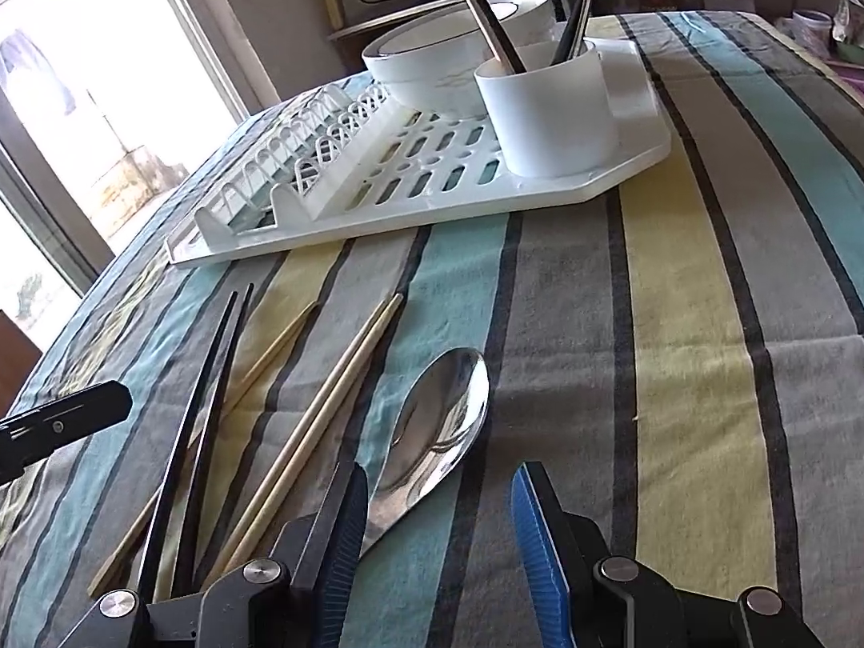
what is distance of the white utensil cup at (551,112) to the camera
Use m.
~0.214 m

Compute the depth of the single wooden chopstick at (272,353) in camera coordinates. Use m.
~0.241 m

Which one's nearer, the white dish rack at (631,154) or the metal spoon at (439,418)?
The metal spoon

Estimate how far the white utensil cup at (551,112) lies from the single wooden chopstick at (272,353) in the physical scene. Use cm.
~18.3 cm

